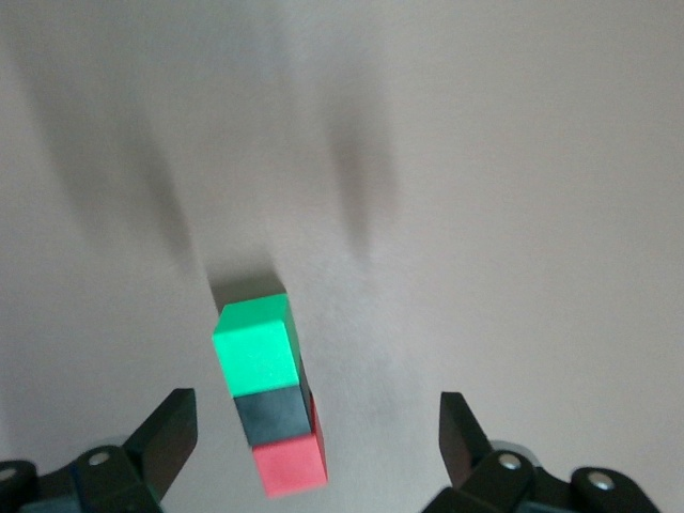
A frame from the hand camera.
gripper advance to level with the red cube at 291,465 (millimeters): 32
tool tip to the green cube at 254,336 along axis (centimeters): 1.9
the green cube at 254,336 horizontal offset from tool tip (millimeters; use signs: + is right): -29
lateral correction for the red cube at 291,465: left
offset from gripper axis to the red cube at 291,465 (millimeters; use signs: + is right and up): -16, -40
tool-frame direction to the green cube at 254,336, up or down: up
